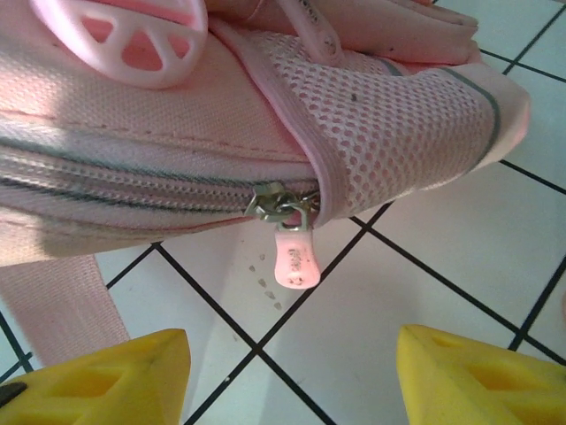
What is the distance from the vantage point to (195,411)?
0.182 metres

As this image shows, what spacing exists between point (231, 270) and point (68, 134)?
157 millimetres

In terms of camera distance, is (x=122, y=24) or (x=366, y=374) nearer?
(x=122, y=24)

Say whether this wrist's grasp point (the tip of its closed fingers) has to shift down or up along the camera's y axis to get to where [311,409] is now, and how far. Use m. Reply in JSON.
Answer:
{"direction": "down", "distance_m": 0.064}

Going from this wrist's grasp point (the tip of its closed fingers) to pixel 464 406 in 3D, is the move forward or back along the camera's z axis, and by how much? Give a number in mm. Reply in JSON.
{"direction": "back", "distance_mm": 35}

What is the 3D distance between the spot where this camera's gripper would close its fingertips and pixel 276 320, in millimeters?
112

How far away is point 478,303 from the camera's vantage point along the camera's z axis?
0.193 meters

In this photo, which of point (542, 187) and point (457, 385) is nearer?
point (457, 385)

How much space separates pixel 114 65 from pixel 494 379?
10.8cm

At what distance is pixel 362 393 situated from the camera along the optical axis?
0.177m

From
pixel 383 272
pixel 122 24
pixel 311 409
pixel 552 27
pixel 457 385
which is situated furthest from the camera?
pixel 552 27

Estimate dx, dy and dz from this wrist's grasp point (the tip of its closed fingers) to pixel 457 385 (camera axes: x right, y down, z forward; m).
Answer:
(0.029, -0.005, -0.032)

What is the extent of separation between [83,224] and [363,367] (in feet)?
0.517

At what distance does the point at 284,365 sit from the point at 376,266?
0.078 m

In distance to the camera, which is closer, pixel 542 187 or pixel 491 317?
pixel 491 317

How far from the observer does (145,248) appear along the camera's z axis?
23.8 cm

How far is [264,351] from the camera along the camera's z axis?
0.636ft

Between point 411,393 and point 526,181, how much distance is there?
0.674 ft

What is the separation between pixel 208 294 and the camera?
0.215 metres

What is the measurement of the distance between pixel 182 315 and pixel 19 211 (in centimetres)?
15.2

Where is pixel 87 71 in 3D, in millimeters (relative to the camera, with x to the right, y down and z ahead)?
(-44, -33, 79)

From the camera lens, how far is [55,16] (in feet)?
0.249

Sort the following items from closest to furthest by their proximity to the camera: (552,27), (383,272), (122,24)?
(122,24) < (383,272) < (552,27)

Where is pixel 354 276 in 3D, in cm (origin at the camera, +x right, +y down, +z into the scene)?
(4.3, 3.6, 20.9)

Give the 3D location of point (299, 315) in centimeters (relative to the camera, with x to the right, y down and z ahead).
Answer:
(1.0, 5.7, 20.1)

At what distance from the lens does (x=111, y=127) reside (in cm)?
7.7

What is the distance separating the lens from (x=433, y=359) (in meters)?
0.070
